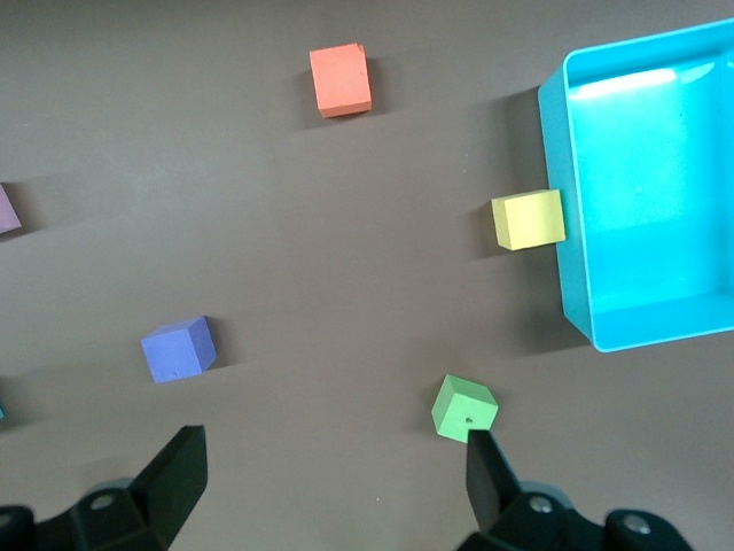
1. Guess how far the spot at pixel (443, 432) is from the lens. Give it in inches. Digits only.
21.9
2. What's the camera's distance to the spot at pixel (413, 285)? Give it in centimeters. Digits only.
58.3
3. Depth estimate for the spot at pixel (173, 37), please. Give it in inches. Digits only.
20.8
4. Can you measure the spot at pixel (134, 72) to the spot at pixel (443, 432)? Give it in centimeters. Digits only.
58.4
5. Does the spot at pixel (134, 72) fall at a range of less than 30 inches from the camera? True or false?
True.
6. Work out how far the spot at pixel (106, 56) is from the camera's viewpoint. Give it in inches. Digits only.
20.9
